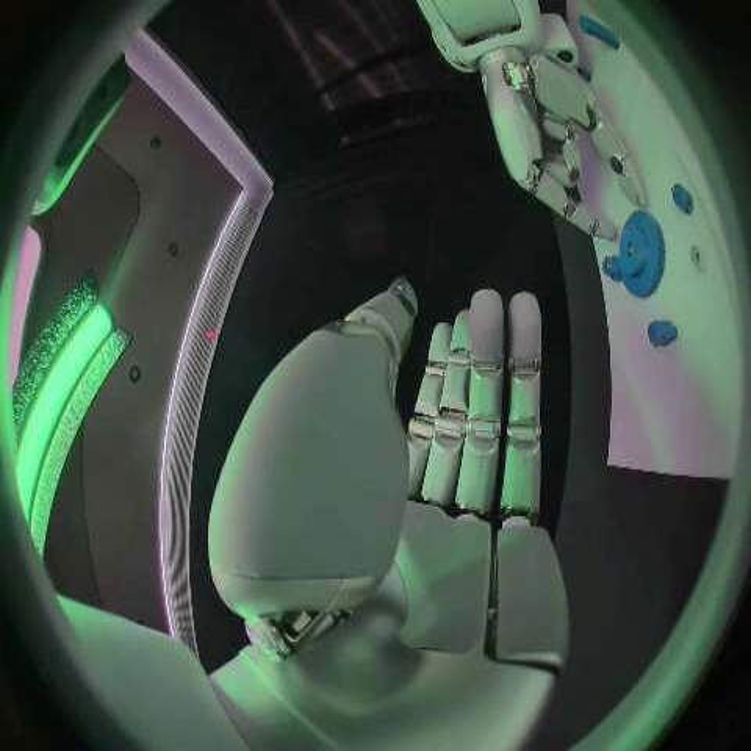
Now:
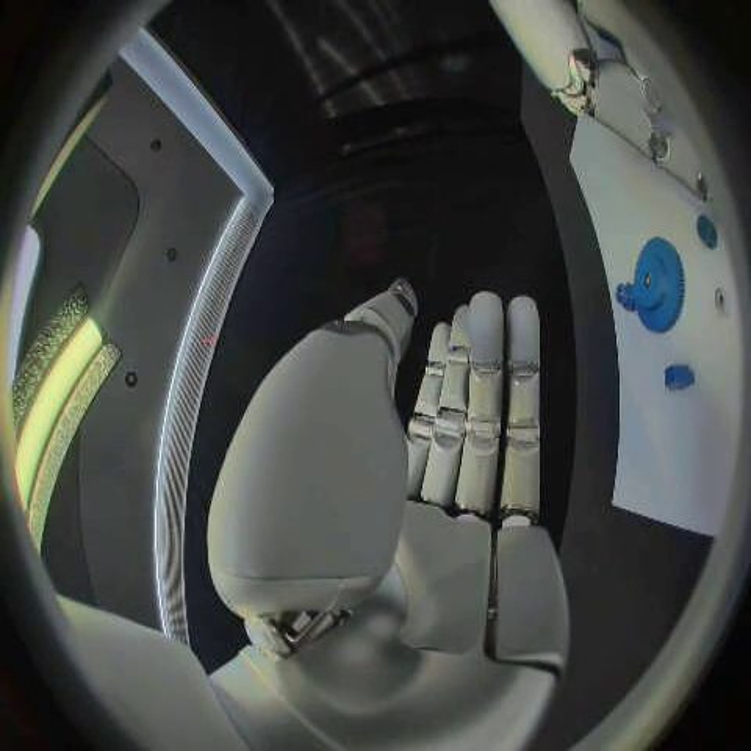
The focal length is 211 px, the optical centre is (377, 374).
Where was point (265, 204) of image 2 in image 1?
[264, 199]
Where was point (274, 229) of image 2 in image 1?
[274, 224]
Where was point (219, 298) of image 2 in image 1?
[220, 293]
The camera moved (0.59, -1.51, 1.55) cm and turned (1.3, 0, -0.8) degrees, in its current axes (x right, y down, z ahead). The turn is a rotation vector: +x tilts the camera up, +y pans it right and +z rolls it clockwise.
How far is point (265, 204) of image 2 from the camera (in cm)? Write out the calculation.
Match in image 1: (264, 199)
Lens distortion: too large to triangulate
Depth ≈ 138.4 cm
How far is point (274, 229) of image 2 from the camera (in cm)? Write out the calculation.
Match in image 1: (274, 224)
Lens distortion: too large to triangulate
Depth ≈ 125.9 cm
